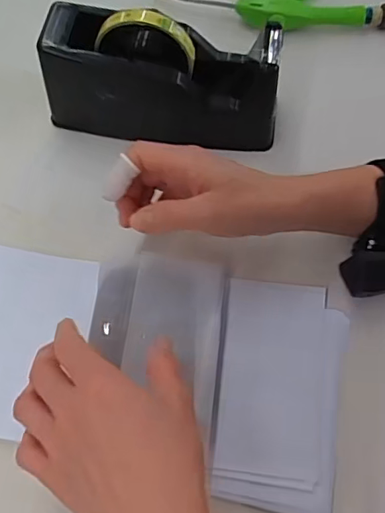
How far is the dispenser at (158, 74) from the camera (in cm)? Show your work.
Endpoints: (40, 65), (278, 89)
Real size ~ 20.6 cm
Apparent size = sqrt((278 - 40)**2 + (89 - 65)**2) = 239 px
Focal length ~ 510 px
Depth = focal length * real size / apparent size = 510 * 20.6 / 239 = 44.0 cm
